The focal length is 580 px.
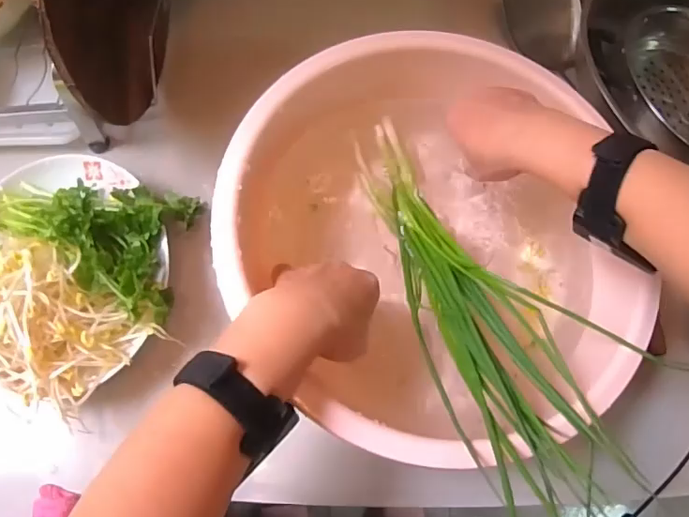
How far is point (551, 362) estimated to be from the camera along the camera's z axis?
1.249 feet

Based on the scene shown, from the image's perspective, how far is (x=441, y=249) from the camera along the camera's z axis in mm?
449

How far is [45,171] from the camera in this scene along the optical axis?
48.0 cm

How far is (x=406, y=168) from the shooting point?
49.4cm

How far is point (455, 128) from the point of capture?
424 mm

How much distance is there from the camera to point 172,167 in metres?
0.536

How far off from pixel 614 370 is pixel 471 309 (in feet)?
0.381

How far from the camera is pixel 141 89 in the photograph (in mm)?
477

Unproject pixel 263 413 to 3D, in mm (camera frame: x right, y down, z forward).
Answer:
(-44, 83, 303)

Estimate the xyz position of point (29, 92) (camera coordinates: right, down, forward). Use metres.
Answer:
(-0.320, -0.179, 0.512)

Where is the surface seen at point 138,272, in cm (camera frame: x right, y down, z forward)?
(-15.8, 0.8, 42.3)

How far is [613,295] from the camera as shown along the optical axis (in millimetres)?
440

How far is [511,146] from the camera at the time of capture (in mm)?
370
